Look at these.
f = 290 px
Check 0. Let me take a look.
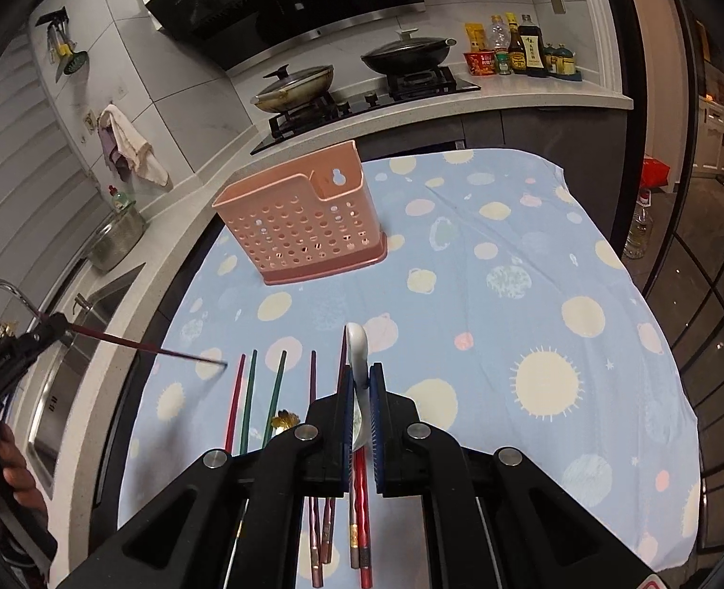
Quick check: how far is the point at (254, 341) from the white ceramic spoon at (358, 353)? 269 millimeters
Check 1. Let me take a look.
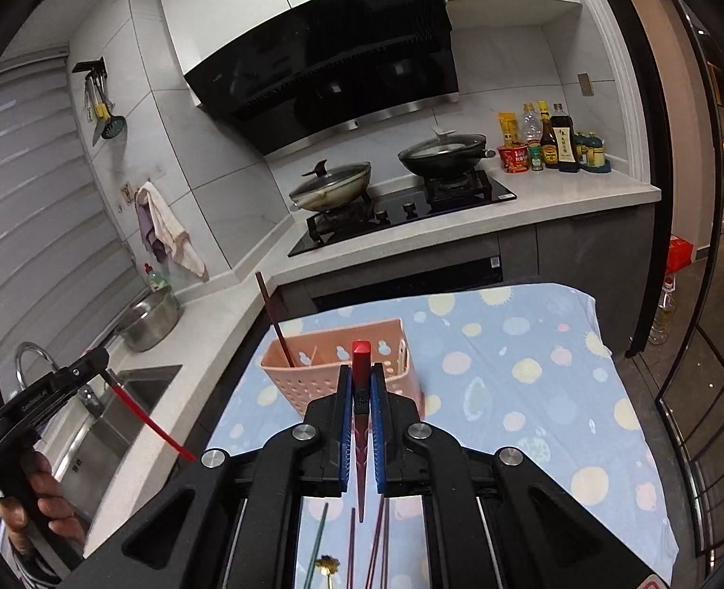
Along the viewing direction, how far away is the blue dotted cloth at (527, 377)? 362 millimeters
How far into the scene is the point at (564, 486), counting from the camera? 215 millimeters
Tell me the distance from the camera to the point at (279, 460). 63 millimeters
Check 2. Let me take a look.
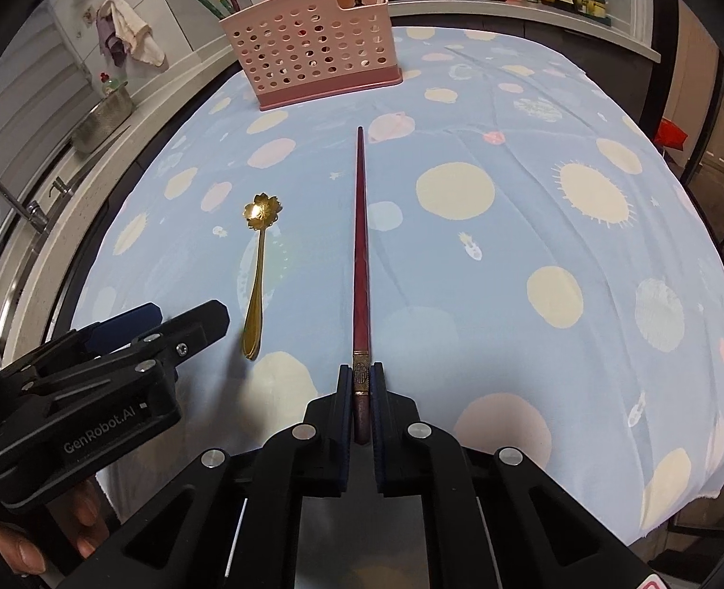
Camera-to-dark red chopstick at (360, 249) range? 161 millimeters
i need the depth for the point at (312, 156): 222 millimeters
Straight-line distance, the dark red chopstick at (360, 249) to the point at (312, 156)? 116 millimeters
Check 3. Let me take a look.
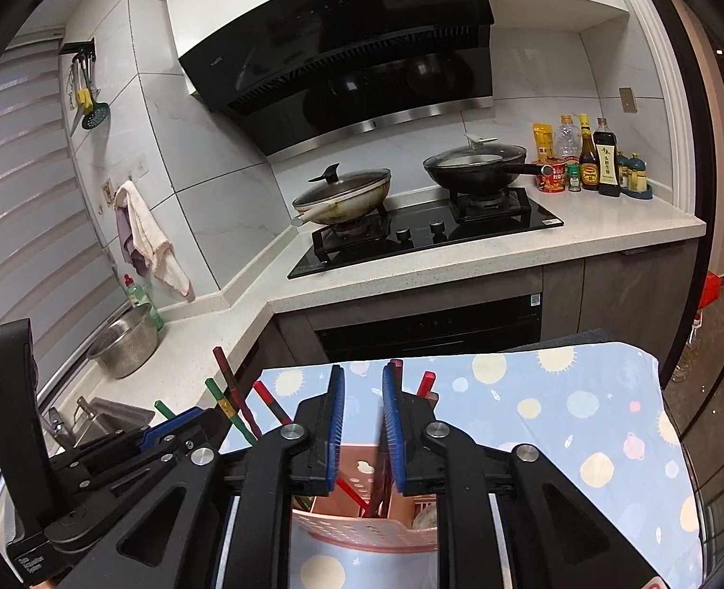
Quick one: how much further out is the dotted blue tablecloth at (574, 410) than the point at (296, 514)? 114 millimeters
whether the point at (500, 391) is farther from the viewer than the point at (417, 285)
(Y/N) N
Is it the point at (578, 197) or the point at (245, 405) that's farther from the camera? The point at (578, 197)
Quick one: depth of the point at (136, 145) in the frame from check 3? 548 millimeters
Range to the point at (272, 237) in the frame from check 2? 186 millimeters
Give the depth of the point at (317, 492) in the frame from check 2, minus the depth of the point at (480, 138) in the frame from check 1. -775 millimeters
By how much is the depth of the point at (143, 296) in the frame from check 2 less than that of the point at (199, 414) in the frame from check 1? 310 millimeters
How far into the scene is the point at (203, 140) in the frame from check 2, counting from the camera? 311 millimeters
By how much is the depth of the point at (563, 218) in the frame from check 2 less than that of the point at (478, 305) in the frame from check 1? 375 millimeters
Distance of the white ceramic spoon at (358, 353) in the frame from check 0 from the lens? 114 millimeters
